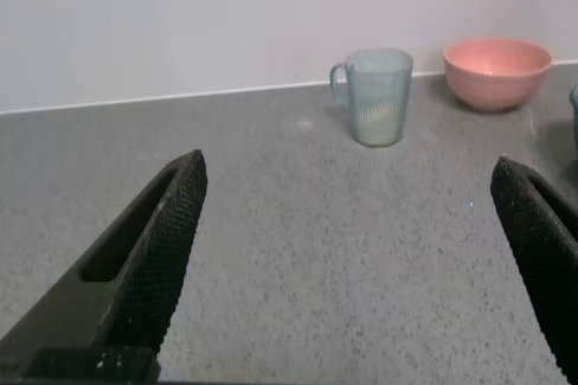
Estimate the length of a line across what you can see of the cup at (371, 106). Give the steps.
Actual span ≈ 13.0 cm
Opposite edges: (371, 49), (371, 146)
Apparent span = 146 - 49 = 97 px
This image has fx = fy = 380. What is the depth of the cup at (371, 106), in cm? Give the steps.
Distance = focal length × actual span / apparent span = 380 × 13.0 / 97 = 50.9 cm
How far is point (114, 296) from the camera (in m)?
0.071
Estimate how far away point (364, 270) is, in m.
0.361
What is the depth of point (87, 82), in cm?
67.6
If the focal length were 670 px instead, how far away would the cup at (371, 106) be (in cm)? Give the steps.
Distance = focal length × actual span / apparent span = 670 × 13.0 / 97 = 89.8 cm
